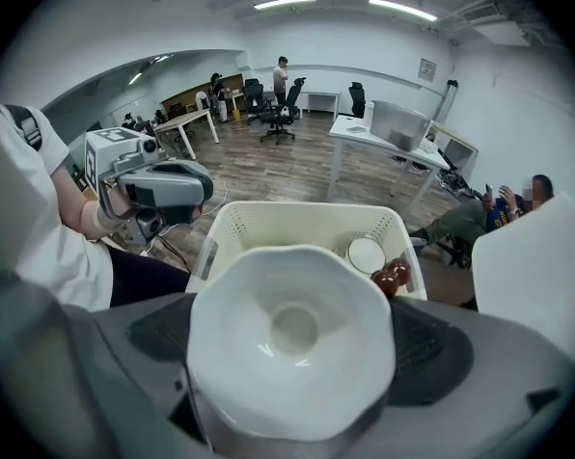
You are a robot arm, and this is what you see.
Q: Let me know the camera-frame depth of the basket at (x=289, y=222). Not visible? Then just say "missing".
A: about 31.0 cm
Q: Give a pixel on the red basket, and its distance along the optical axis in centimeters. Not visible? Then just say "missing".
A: missing
